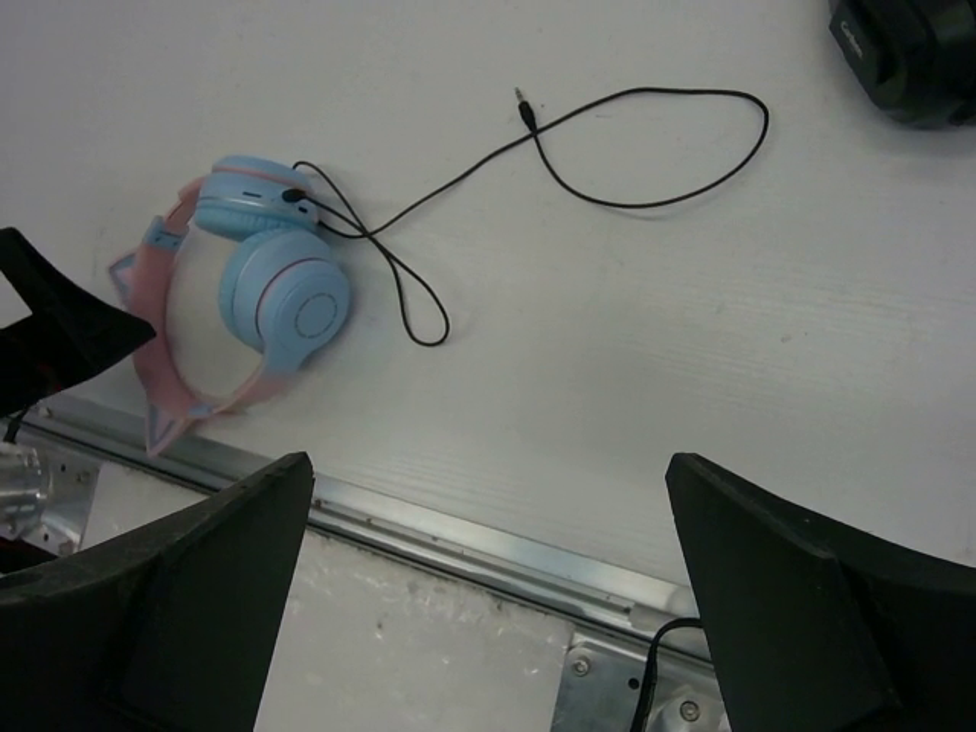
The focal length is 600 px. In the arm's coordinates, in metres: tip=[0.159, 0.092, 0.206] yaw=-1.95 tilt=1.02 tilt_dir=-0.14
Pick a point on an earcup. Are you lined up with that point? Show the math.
Earcup: at (238, 206)
Spot straight below the gripper: (626, 455)
Gap right in the image ≈ -0.229 m
Gap up in the image ≈ 0.163 m
Image right, in the arm's axes = (cos(yaw), sin(yaw)) = (cos(-1.95), sin(-1.95)) = (-0.370, -0.929)
Image up, in the arm's axes = (-sin(yaw), cos(yaw)) = (0.929, -0.370)
Move = gap right × image right + gap up × image up = -0.229 × (-0.370, -0.929) + 0.163 × (0.929, -0.370) = (0.236, 0.152) m
Goal = tip + move = (0.159, 0.092) + (0.236, 0.152) = (0.395, 0.244) m
Distance to move = √(0.236² + 0.152²) = 0.281 m
Lined up (within 0.02 m)? 0.281 ≥ 0.02, so no
